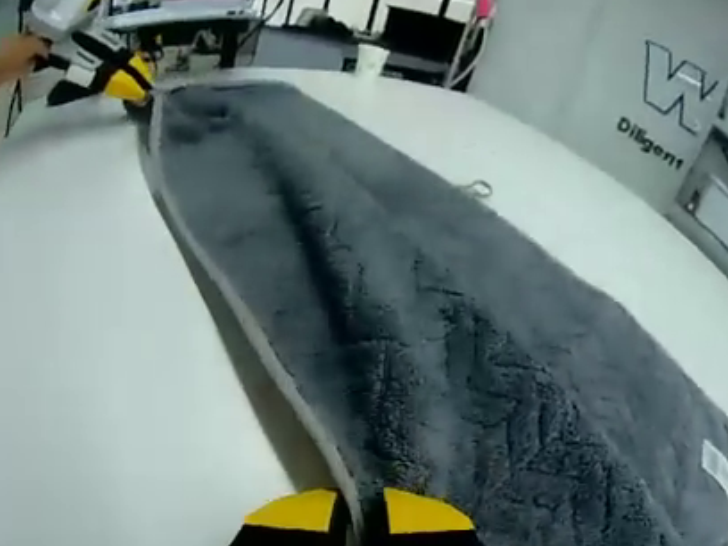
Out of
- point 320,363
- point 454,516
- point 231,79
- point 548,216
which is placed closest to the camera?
point 454,516

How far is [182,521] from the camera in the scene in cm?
9.5

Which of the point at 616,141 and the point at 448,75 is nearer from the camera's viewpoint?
the point at 616,141

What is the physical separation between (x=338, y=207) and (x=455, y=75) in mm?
2814

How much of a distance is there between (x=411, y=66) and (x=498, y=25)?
75.7 cm

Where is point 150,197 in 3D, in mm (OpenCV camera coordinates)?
(-153, -59, 241)

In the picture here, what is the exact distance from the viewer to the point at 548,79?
2.191 meters

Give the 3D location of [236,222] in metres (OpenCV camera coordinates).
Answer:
(-0.077, -0.032, 0.219)

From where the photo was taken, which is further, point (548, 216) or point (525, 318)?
point (548, 216)

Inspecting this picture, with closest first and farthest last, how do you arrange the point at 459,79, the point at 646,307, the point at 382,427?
the point at 382,427
the point at 646,307
the point at 459,79

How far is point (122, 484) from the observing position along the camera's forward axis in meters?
0.097

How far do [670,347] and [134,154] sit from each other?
0.525m

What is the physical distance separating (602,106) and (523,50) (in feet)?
2.188

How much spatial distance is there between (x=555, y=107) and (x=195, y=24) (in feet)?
8.276

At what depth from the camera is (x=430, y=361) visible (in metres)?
0.160

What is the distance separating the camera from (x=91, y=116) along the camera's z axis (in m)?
0.367

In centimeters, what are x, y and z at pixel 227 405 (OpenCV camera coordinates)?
(-5.4, 5.2, 13.6)

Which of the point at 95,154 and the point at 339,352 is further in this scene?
the point at 95,154

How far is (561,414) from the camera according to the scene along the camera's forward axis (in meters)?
0.140

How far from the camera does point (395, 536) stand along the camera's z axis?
2.97 inches

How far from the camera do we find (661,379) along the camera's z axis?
0.210 meters

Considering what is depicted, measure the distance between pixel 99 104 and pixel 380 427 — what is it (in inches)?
22.55

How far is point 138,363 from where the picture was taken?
0.455 feet
